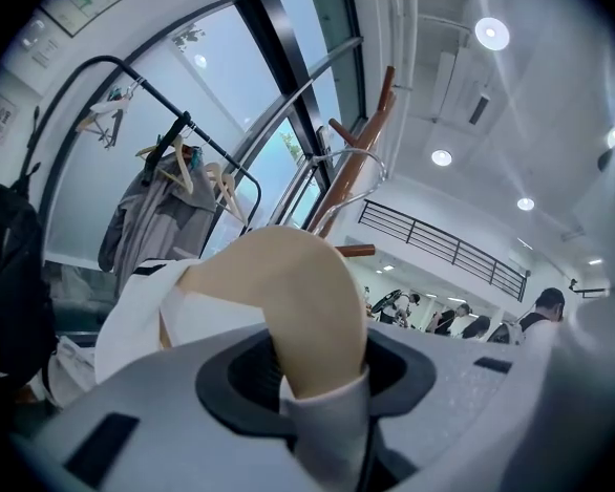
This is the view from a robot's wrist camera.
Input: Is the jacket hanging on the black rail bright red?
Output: No, it's gray.
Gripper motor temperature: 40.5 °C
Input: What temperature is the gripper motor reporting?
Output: The gripper motor is reporting 40.5 °C.
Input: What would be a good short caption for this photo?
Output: Gripper view beside a clothes rack
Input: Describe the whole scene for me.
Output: A wide, curved view shows a bright room with large windows, round ceiling lights and an upper level with a dark railing. A black rail with hangers and clothing stands on the left, near a brown wooden stand, and several people are in the background on the right. A smooth, pale tan object is right in front of the camera.
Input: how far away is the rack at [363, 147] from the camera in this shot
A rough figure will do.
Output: 24 cm.
